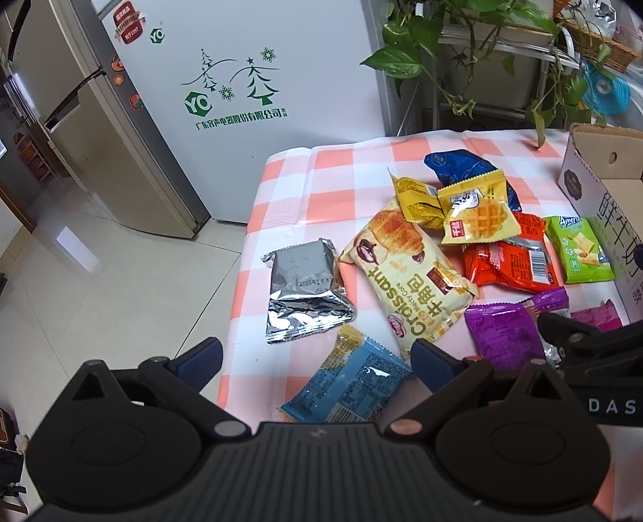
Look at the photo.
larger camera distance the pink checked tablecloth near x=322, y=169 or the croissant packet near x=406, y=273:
The pink checked tablecloth
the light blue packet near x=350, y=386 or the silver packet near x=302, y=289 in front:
The light blue packet
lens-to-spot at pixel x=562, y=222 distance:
9 inches
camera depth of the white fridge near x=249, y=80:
16 inches
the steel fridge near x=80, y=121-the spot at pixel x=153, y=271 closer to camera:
The steel fridge near x=80, y=121
